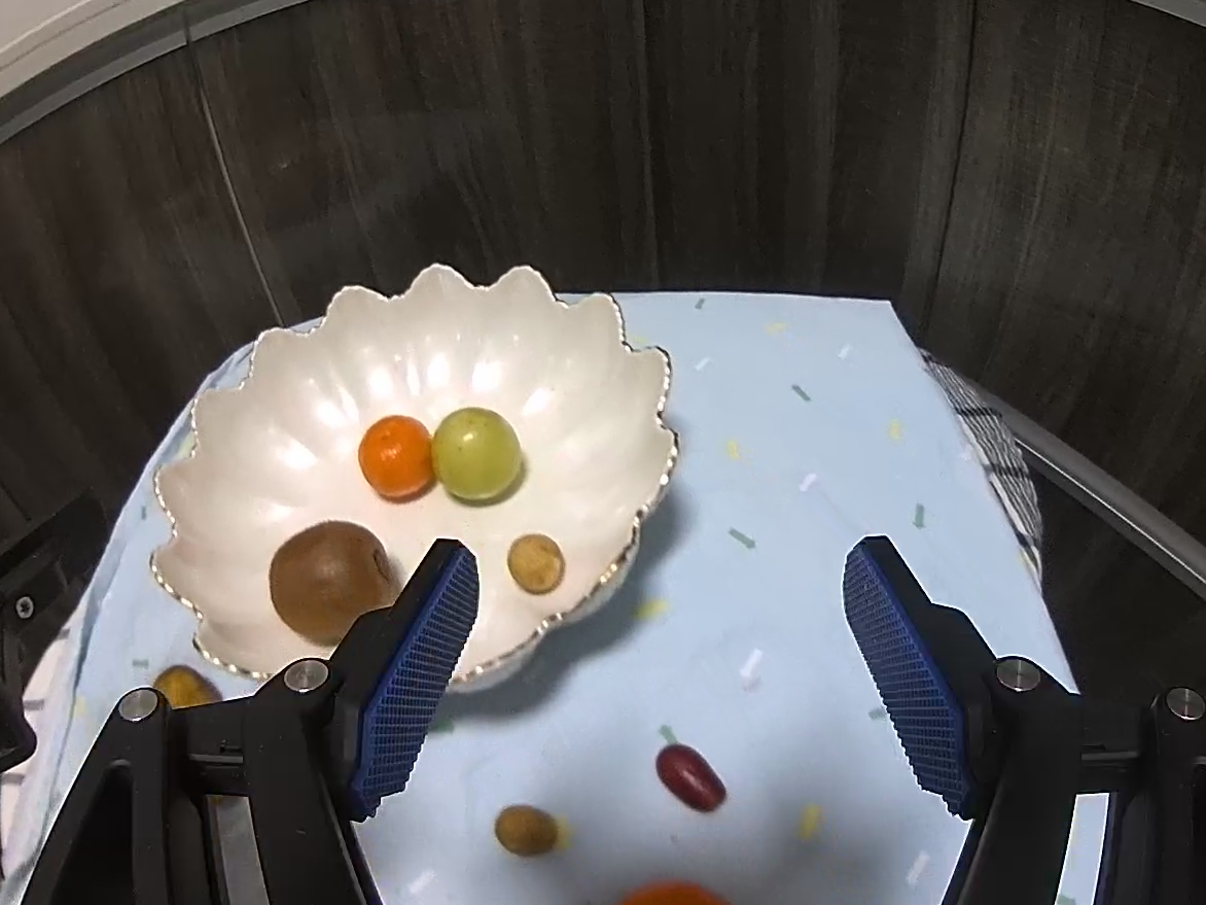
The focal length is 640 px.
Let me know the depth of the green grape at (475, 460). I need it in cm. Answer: 30.8 centimetres
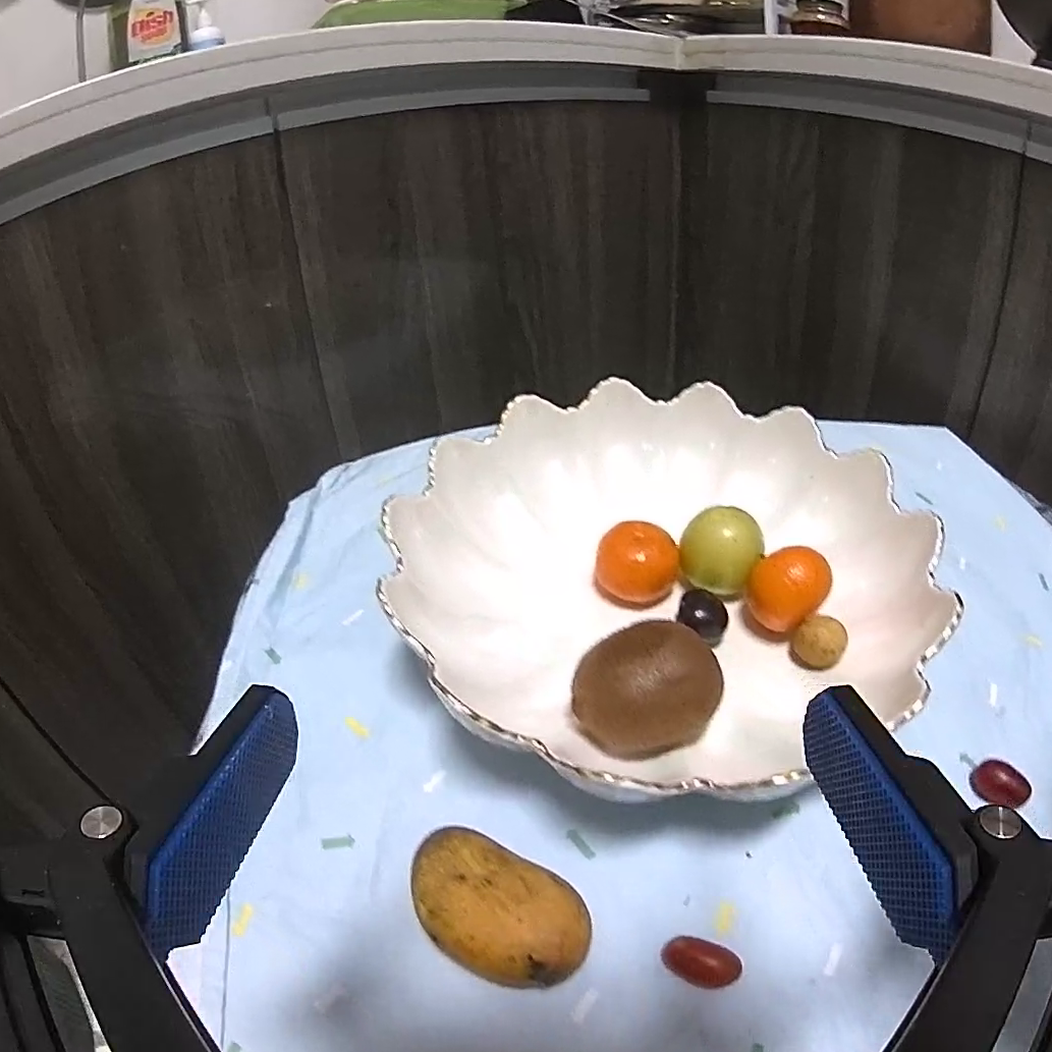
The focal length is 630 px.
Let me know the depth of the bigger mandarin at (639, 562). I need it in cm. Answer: 31.7 centimetres
